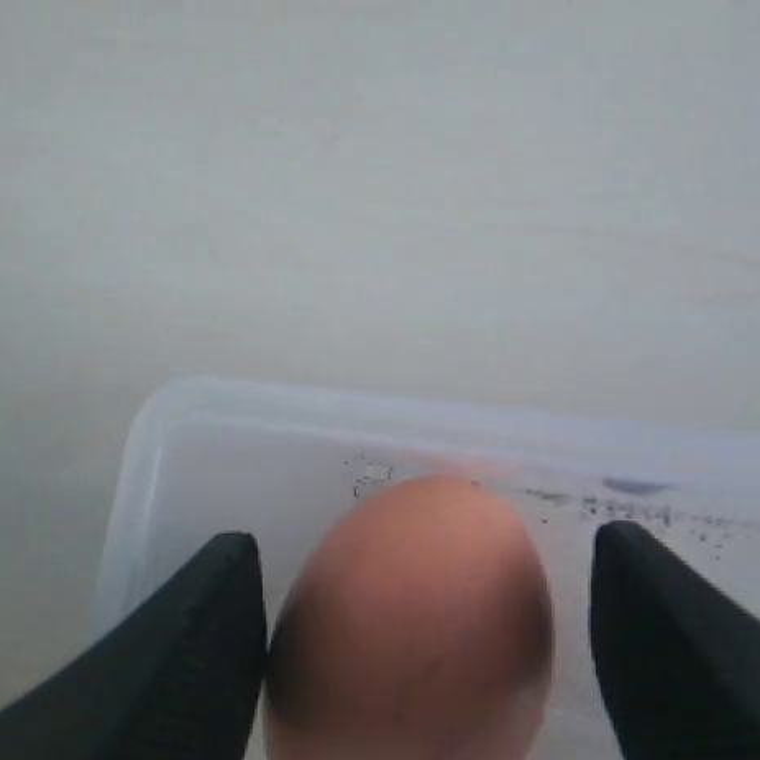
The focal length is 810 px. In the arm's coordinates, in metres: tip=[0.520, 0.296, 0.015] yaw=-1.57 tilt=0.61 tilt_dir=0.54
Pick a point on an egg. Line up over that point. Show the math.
Egg: pixel (411, 631)
Spot straight below the gripper: (426, 590)
Error right in the picture: about 0.004 m
Error up in the picture: about -0.003 m
Picture right, in the arm's axes = (cos(yaw), sin(yaw)) = (cos(-1.57), sin(-1.57)) = (0.001, -1.000)
Picture up, in the arm's axes = (-sin(yaw), cos(yaw)) = (1.000, 0.001)
Move = error right * picture right + error up * picture up = 0.004 * (0.001, -1.000) + (-0.003) * (1.000, 0.001) = (-0.003, -0.004) m
New position = tip + move = (0.520, 0.296) + (-0.003, -0.004) = (0.517, 0.292) m
Length of the move = sqrt((-0.003)^2 + (-0.004)^2) = 0.005 m
Lined up before the move (within 0.02 m)? 0.005 < 0.02, so yes
